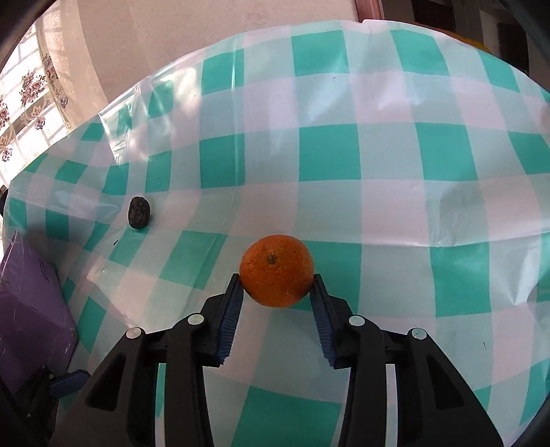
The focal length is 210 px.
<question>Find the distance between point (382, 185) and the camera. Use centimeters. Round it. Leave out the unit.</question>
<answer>16</answer>
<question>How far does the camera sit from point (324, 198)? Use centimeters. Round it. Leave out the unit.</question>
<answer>18</answer>
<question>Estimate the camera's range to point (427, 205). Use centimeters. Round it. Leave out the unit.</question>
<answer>14</answer>
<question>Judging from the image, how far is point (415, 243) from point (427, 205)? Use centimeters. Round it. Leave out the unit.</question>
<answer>4</answer>
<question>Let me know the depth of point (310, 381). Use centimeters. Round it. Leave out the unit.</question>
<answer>10</answer>
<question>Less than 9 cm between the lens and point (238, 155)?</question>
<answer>No.</answer>
